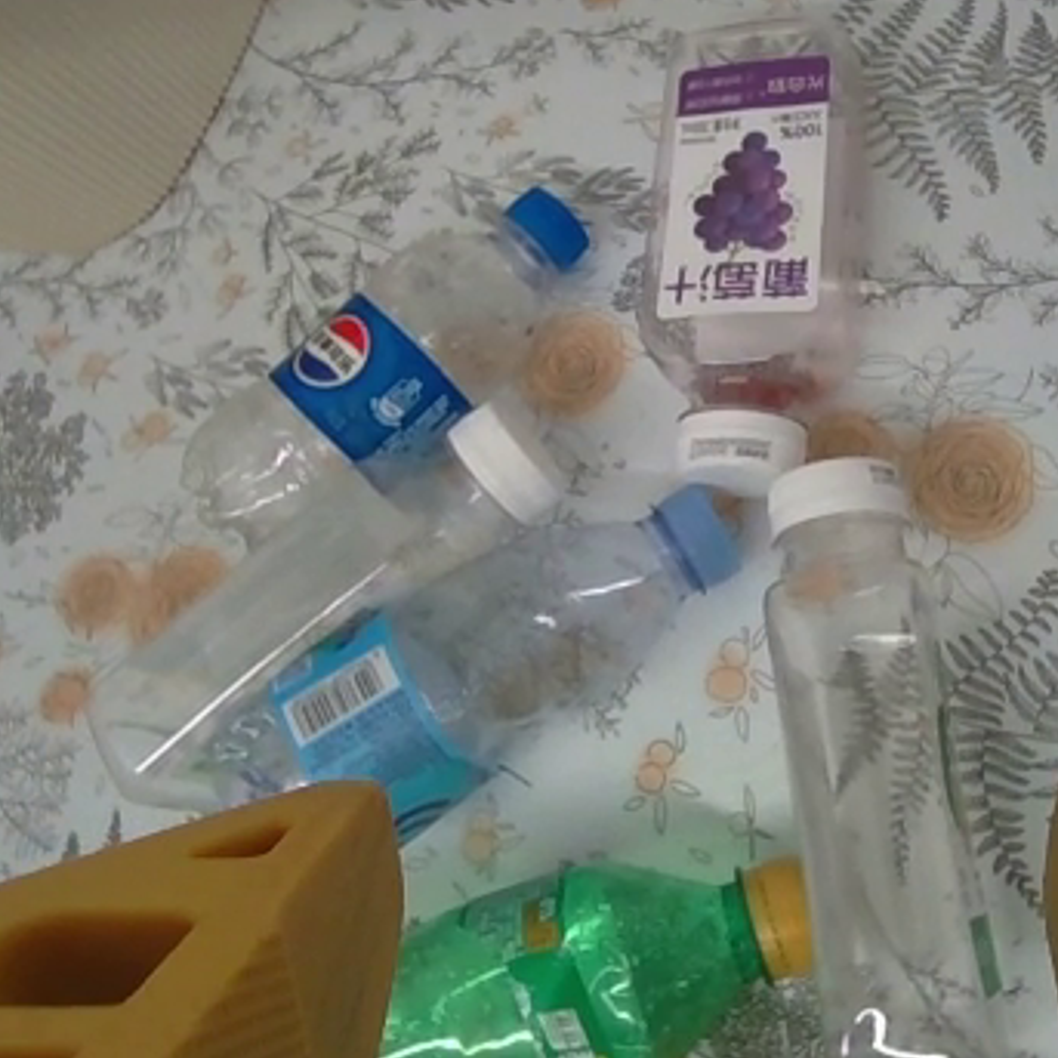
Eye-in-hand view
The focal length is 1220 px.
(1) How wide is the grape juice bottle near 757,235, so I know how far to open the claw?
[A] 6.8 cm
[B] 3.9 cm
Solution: [A] 6.8 cm
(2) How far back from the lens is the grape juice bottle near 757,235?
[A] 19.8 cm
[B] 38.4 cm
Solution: [B] 38.4 cm
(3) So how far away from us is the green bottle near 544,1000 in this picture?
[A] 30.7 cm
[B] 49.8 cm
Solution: [A] 30.7 cm
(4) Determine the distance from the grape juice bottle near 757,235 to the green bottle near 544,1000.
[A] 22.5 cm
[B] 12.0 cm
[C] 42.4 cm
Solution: [A] 22.5 cm
